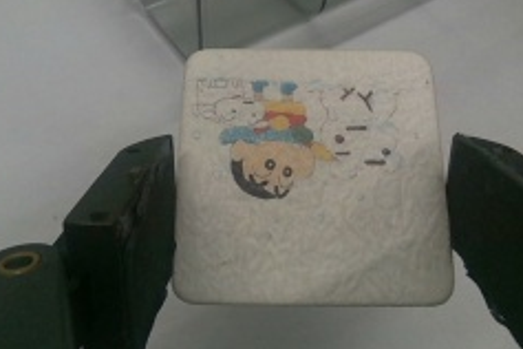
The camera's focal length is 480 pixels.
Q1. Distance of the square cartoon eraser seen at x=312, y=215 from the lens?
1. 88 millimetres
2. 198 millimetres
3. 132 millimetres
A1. 1. 88 millimetres

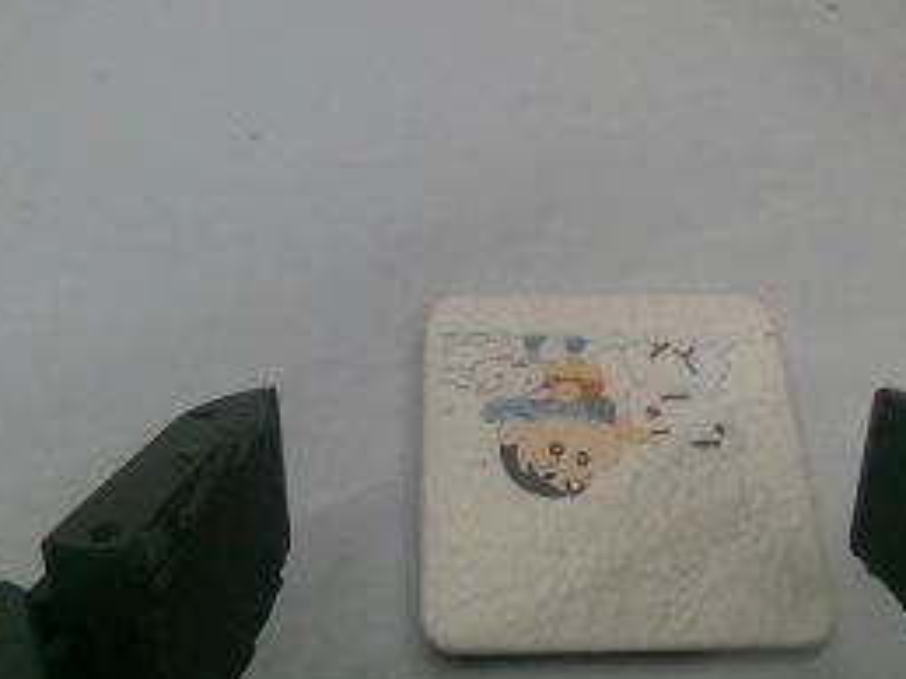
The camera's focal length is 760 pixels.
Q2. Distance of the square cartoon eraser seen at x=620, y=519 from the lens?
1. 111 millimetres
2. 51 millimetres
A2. 1. 111 millimetres

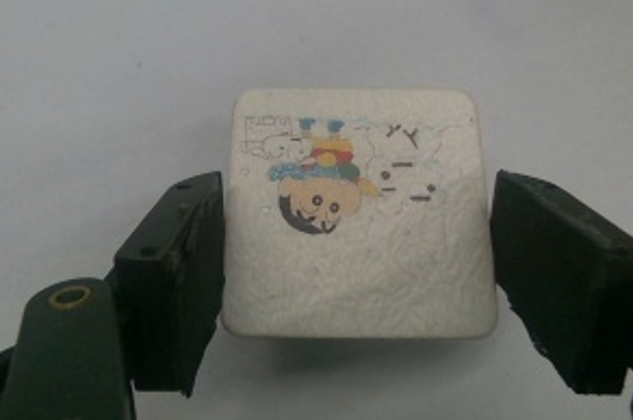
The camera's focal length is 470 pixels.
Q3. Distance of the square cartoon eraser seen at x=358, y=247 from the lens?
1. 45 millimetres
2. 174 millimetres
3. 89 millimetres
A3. 3. 89 millimetres

